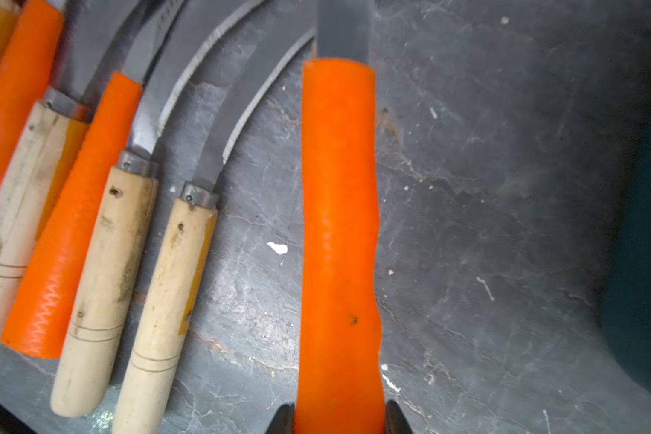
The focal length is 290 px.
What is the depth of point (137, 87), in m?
0.145
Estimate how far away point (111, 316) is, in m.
0.150
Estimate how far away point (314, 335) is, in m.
0.071
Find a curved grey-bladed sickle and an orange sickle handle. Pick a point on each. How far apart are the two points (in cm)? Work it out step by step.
Curved grey-bladed sickle: at (294, 29), depth ≈ 14.3 cm
Orange sickle handle: at (42, 310), depth ≈ 14.8 cm
Offset across the image ≈ 18.7 cm
Depth offset = 14.8 − 14.3 = 0.5 cm
Total distance = √(offset across the image² + depth offset²) = √(18.7² + 0.5²) = 18.7 cm
